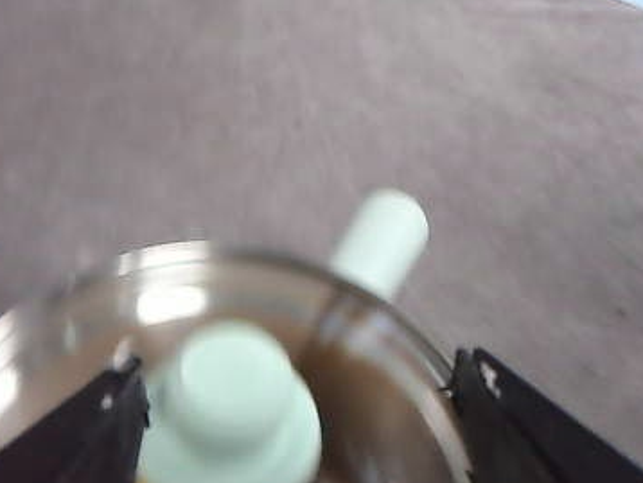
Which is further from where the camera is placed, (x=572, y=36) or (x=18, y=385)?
(x=572, y=36)

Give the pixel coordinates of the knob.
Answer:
[234, 415]

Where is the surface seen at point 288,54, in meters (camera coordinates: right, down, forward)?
(-0.026, -0.148, 0.637)

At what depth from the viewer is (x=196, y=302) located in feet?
0.87

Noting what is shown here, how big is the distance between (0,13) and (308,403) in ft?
1.70

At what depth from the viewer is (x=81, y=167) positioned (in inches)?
20.25

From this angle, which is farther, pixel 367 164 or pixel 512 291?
pixel 367 164

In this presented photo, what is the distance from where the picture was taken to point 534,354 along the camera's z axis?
1.511ft

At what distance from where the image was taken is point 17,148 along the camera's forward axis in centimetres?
51.9

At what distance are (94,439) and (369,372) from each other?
0.17 m

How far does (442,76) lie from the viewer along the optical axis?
0.64 metres

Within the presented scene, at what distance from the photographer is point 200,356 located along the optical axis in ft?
0.66

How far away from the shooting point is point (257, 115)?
577mm

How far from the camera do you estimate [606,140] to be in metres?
0.61

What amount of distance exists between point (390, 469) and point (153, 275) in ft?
0.31

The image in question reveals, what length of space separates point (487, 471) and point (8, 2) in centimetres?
63.0

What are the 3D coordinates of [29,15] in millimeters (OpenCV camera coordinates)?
(-229, -178, 626)

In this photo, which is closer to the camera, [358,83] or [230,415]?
[230,415]
